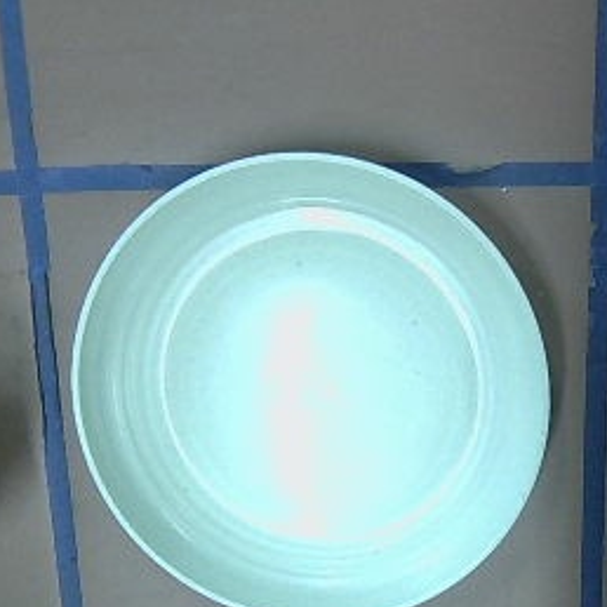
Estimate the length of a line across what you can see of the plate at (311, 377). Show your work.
True size ≈ 19.5 cm
Opposite edges: (74, 388), (547, 388)
Apparent size = 547 − 74 = 473 px
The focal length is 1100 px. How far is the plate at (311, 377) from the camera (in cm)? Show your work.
Depth = focal length × true size / apparent size = 1100 × 19.5 / 473 = 45.3 cm
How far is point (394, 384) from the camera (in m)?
0.467
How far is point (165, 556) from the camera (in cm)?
47.3
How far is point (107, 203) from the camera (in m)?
0.459
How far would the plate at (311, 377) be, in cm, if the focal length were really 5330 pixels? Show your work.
Depth = focal length × true size / apparent size = 5330 × 19.5 / 473 = 219.7 cm
